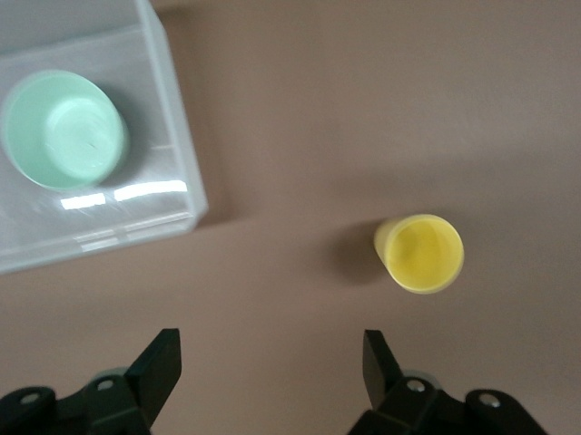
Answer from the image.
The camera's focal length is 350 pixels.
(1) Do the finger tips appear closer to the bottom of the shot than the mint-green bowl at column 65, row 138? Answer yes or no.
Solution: yes
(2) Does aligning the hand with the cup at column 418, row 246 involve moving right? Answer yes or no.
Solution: yes
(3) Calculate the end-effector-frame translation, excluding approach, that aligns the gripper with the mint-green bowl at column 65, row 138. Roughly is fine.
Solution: left by 0.25 meters and up by 0.14 meters
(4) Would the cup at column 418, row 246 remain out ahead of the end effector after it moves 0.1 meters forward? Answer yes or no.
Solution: yes
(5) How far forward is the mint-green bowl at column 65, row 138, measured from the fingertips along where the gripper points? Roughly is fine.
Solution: ~0.25 meters
